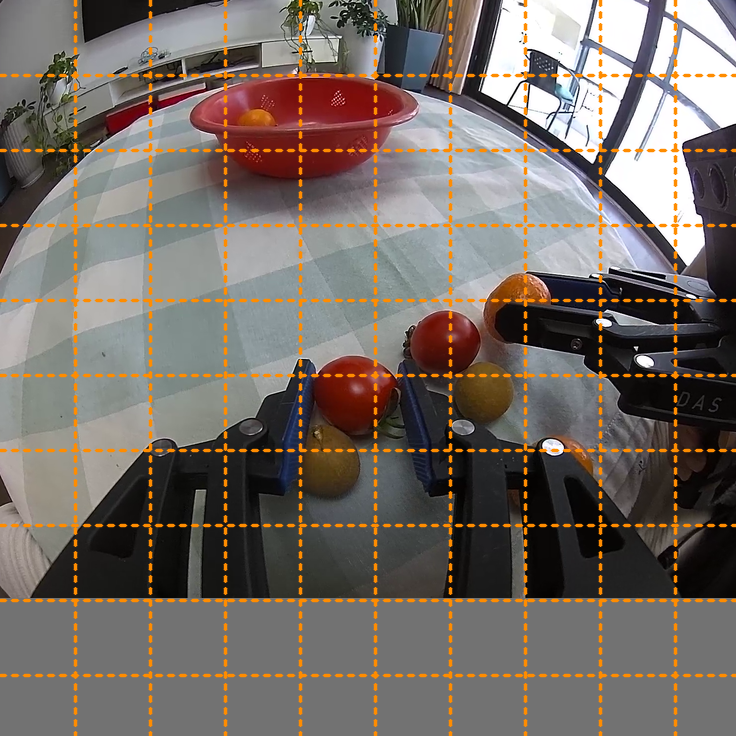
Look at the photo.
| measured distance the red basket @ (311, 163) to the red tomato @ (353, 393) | 6.6 in |
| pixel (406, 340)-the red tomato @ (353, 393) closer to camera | The red tomato @ (353, 393) |
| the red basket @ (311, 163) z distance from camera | 8.0 in |
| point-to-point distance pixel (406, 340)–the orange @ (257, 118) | 9.5 in |
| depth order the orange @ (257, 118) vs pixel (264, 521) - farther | The orange @ (257, 118) |
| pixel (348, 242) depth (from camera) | 7.5 in |
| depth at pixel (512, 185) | 10.9 in |
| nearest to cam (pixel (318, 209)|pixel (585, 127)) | Pixel (318, 209) |
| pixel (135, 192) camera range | 7.8 in |
